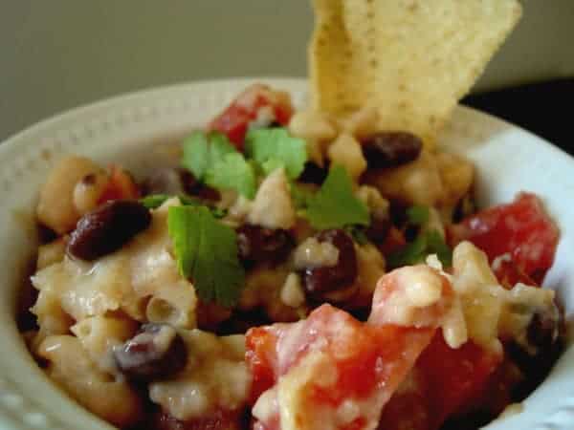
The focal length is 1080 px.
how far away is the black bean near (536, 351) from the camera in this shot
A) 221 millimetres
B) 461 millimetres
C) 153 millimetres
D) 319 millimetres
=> C
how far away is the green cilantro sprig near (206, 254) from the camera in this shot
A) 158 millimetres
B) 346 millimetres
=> A
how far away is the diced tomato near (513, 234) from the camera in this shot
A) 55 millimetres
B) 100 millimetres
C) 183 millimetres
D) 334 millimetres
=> C
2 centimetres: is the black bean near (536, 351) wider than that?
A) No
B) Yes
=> A
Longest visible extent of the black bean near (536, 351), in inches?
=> 0.6 inches
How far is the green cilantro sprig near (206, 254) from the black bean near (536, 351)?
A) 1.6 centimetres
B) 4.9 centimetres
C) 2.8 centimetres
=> B
